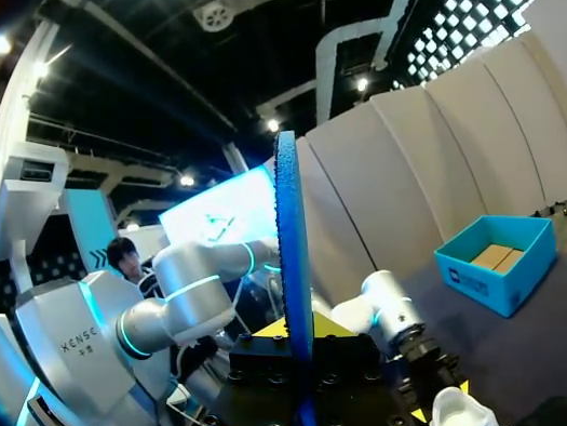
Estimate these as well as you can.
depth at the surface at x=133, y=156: 3.9 meters.
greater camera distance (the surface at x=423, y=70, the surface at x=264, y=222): The surface at x=423, y=70.
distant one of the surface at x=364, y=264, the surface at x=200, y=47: The surface at x=200, y=47.
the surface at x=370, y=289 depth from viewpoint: 0.5 meters.
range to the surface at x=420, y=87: 1.8 meters.
